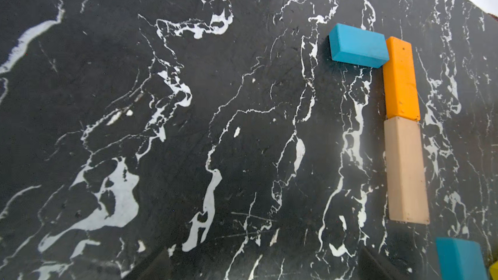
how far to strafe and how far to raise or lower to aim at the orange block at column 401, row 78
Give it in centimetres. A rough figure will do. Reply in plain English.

Approximately 14 centimetres to the right and 6 centimetres up.

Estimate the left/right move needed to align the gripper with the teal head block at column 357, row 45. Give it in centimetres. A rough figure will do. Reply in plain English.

That's 9 centimetres to the right.

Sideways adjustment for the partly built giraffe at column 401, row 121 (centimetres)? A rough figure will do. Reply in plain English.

It's 13 centimetres to the right.

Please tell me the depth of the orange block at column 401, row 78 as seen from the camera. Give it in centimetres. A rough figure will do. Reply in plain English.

I'd say 20 centimetres.

